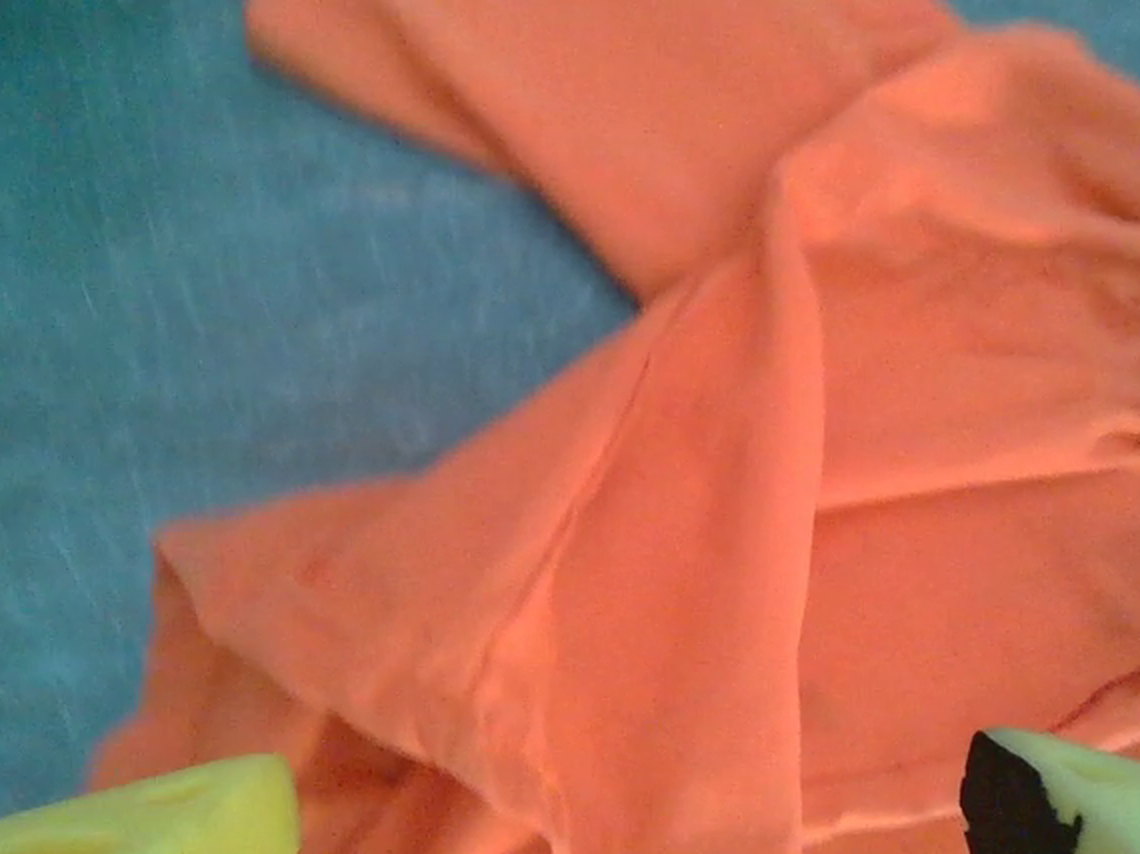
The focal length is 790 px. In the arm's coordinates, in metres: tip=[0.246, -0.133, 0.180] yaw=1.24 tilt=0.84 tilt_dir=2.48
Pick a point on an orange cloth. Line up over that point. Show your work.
Orange cloth: pixel (633, 681)
Spot straight below the gripper: (473, 759)
Gap right in the picture: about 0.049 m
Gap up in the picture: about 0.022 m
Picture right, in the arm's axes = (cos(yaw), sin(yaw)) = (cos(1.24), sin(1.24)) = (0.325, 0.946)
Picture up, in the arm's axes = (-sin(yaw), cos(yaw)) = (-0.946, 0.325)
Move = gap right * picture right + gap up * picture up = 0.049 * (0.325, 0.946) + 0.022 * (-0.946, 0.325) = (-0.005, 0.054) m
Target = tip + move = (0.246, -0.133) + (-0.005, 0.054) = (0.241, -0.079) m
Distance to move = sqrt((-0.005)^2 + 0.054^2) = 0.054 m
Lined up before the move (within 0.02 m)? 0.054 >= 0.02, so no
